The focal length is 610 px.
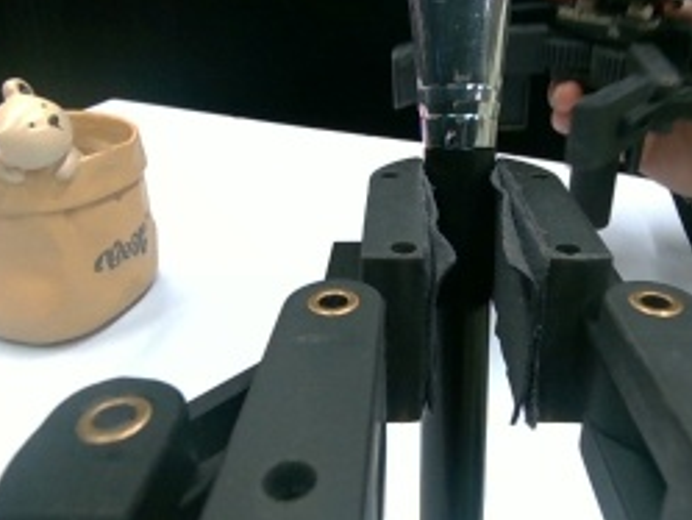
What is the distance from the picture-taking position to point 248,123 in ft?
1.80

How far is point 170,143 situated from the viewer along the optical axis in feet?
1.63

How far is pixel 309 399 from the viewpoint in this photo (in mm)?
59

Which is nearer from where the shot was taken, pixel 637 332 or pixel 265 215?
pixel 637 332

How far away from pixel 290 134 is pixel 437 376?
0.45 meters

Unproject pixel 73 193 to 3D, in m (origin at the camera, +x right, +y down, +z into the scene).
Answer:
(-0.105, -0.026, 0.248)

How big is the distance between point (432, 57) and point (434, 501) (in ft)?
0.24

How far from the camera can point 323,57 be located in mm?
844

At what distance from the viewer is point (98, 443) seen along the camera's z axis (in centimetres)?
5.6

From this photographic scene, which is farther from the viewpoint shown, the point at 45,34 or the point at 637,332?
the point at 45,34

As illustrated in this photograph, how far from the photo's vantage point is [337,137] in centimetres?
52.5

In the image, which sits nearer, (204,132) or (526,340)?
(526,340)

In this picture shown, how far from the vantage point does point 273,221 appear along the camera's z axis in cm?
38.3

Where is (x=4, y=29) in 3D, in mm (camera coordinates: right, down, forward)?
(-684, -467, 1281)

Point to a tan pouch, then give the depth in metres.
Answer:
[43,243], 0.250 metres

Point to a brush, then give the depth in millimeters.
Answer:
(457,362), 99 millimeters

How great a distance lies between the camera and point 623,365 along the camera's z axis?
63mm

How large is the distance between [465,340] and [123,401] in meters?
0.06

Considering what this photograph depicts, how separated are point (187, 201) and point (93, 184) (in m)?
0.15
